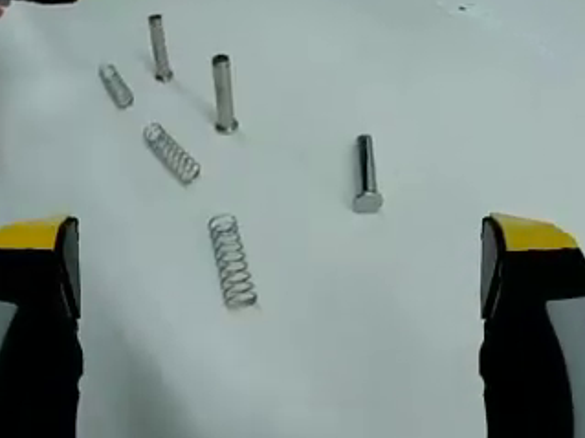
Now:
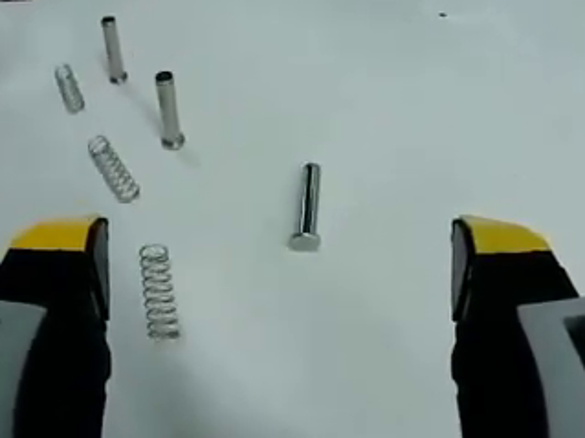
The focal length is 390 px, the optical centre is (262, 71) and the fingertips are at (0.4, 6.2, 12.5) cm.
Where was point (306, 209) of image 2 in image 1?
[364, 174]
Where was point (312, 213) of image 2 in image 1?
[371, 177]
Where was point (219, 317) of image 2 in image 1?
[288, 286]
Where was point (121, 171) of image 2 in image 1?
[180, 154]
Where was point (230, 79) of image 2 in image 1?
[273, 71]
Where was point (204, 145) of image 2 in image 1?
[256, 129]
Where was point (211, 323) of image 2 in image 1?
[280, 292]
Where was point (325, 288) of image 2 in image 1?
[387, 249]
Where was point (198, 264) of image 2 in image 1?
[267, 234]
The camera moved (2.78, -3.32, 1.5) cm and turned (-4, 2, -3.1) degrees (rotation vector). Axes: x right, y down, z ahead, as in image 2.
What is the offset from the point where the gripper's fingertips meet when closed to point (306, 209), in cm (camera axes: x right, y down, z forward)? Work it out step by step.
Same point in image 1: (364, 174)
Lens distortion: small
With the camera's turn undone = (364, 174) rotated by (4, -2, 3.1) degrees = (343, 149)
Disparity in y = 149 − 209 = -60 px
Pixels from centre = 149 − 71 = 78 px
Depth = (focal length × move down − pixels from centre × move ahead) / disparity = (390 × (-3.32) − 78 × 1.5) / (-60) = (-1294.8 − 117) / (-60) = -1411.8 / (-60) = 23.5 cm
Right of the camera ≈ 2.7 cm
Down from the camera ≈ 8.8 cm
Offset = (right, down, depth) − fingertips = (2.7, 8.8, 23.5) − (0.4, 6.2, 12.5) = (2.3, 2.6, 11.0) cm
Would closing now pinch that exact spot? no
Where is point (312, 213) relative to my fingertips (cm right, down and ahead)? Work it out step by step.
Same point in image 1: (371, 177)
Lens distortion: small
With the camera's turn undone = (371, 177) rotated by (4, -2, 3.1) degrees = (350, 153)
Disparity in y = 153 − 213 = -60 px
Pixels from centre = 153 − 71 = 82 px
Depth = (focal length × move down − pixels from centre × move ahead) / disparity = (390 × (-3.32) − 82 × 1.5) / (-60) = (-1294.8 − 123) / (-60) = -1417.8 / (-60) = 23.6 cm
Right of the camera ≈ 3.2 cm
Down from the camera ≈ 9.0 cm
Offset = (right, down, depth) − fingertips = (3.2, 9.0, 23.6) − (0.4, 6.2, 12.5) = (2.8, 2.8, 11.1) cm
Would closing now pinch that exact spot? no
